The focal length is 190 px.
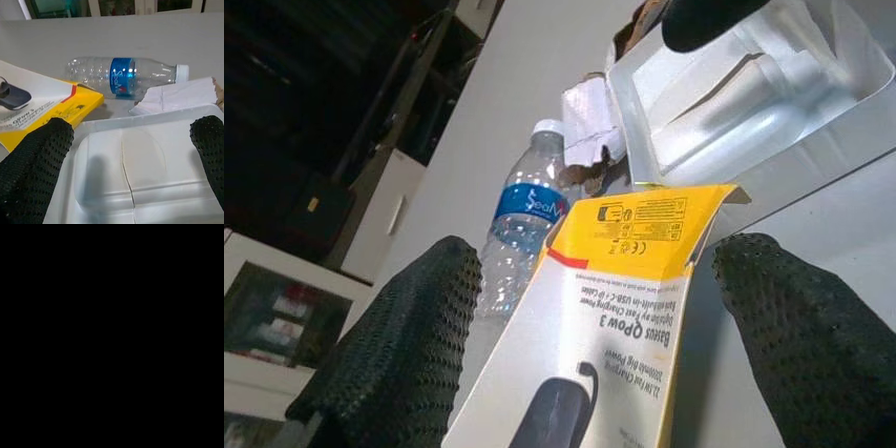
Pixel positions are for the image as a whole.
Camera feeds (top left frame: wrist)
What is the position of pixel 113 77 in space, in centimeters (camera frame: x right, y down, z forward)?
(0.2, -3.9, 20.8)

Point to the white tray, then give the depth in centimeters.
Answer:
(156, 187), 11.4 centimeters

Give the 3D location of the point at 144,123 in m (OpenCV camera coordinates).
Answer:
(0.029, 0.010, 0.163)

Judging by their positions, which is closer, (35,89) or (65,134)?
(65,134)

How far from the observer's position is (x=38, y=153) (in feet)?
0.222

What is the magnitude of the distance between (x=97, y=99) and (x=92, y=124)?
0.093ft

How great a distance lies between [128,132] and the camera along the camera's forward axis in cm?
15.5

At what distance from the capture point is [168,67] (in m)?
0.205

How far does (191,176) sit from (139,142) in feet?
0.142

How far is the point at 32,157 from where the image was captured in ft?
0.213

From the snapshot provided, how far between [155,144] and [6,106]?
0.166 metres

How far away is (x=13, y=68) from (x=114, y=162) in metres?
0.163

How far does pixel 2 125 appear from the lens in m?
0.176

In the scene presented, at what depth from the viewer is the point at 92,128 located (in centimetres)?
17.4

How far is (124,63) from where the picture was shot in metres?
0.208

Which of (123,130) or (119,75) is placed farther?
(119,75)

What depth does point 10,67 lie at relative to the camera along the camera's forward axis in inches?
8.53

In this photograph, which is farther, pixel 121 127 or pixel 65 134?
pixel 121 127
